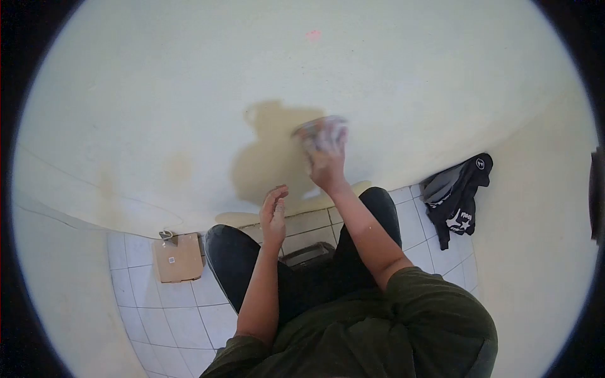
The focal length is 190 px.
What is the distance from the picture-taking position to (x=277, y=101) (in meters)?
0.27

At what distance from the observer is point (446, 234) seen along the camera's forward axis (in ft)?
3.39

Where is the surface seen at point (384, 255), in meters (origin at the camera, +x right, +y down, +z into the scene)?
(0.168, 0.131, 0.385)

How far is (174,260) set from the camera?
82.7 cm

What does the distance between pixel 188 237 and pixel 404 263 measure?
998 millimetres

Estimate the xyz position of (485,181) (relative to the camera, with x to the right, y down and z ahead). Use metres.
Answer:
(1.092, -0.084, 0.807)

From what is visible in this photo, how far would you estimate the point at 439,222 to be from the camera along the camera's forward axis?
1041 millimetres

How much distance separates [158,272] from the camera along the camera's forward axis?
789 millimetres

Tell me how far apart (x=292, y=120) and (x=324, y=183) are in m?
0.16

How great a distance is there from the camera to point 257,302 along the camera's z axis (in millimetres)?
377

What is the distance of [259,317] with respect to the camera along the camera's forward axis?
1.185ft

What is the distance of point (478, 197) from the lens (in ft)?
2.95

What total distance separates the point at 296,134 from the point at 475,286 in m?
1.77

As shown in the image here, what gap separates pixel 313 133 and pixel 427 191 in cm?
102.0

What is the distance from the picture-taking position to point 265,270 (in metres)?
0.41

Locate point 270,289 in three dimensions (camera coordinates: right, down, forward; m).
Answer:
(-0.083, 0.212, 0.395)

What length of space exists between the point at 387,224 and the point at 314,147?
37.0 centimetres
